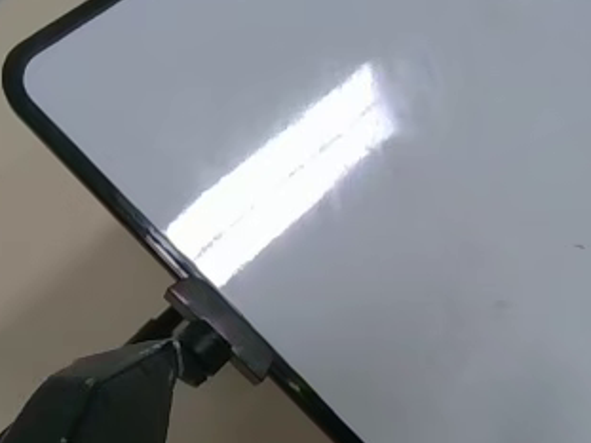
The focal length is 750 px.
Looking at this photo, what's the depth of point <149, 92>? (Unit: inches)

Around 6.9 inches.

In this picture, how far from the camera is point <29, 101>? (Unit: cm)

I'd estimate 16.5 centimetres.

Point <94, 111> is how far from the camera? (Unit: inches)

Maybe 6.7 inches.

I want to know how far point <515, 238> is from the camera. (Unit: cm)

Approximately 19.7 centimetres.

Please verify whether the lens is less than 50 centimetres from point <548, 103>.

Yes

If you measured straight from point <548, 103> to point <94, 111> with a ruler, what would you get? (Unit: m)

roughly 0.123 metres

